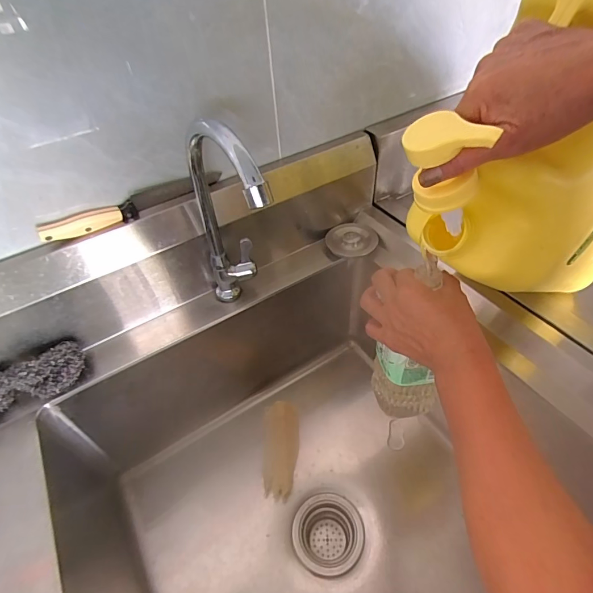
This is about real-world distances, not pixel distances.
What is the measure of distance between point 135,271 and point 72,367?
0.141m

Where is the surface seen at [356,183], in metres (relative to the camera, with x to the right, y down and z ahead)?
(0.101, -0.188, 0.627)

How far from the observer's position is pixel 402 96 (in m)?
0.626

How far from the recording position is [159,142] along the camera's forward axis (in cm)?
46.1

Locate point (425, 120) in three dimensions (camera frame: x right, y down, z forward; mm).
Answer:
(94, -128, 273)

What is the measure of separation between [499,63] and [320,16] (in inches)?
12.74

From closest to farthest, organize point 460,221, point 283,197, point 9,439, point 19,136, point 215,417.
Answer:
point 460,221
point 19,136
point 9,439
point 283,197
point 215,417

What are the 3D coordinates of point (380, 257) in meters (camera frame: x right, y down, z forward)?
(0.142, -0.066, 0.631)

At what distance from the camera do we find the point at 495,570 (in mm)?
215

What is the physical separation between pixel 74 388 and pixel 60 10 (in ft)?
1.323

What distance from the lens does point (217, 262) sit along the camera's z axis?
0.519 m

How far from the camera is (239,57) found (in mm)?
446

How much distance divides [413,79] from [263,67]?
0.294 m

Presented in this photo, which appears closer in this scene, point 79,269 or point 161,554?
point 79,269

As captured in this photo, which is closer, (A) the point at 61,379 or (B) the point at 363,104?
(A) the point at 61,379

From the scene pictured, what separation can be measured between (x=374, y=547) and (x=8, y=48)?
2.420 feet

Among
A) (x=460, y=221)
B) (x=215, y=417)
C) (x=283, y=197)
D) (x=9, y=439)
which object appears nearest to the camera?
(x=460, y=221)

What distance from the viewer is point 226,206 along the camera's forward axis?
1.738ft

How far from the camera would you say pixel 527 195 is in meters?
0.300

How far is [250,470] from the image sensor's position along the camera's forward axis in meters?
0.649

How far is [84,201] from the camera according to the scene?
45.1 cm

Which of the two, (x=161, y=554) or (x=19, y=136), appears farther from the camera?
(x=161, y=554)

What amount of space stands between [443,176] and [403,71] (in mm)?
430
